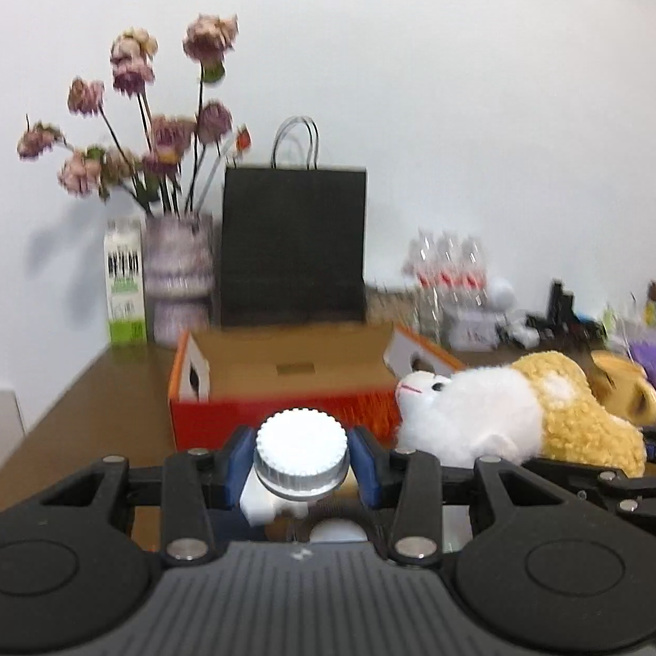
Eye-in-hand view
> What is the depth value of the yellow mug (inches)? Digits only.
15.9
> In this image, is the small white cap near (302,462) narrower than 2 inches? Return a boolean.
true
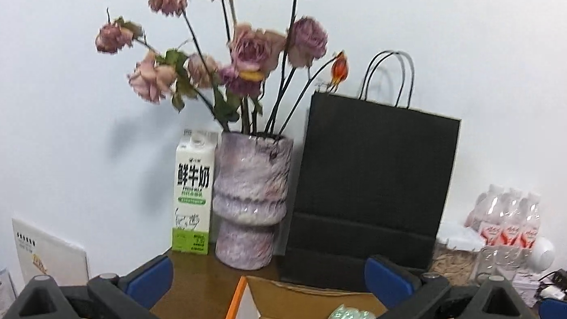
> What is the depth value of the cardboard box near (264,307) (inches)? Digits only.
15.4
> In this image, is the milk carton narrower than 1.4 inches? Return a boolean.
false
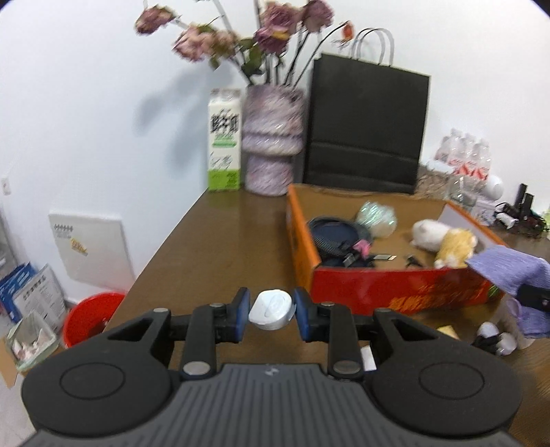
> What is the depth value of the red bucket (inches)? Digits only.
31.3
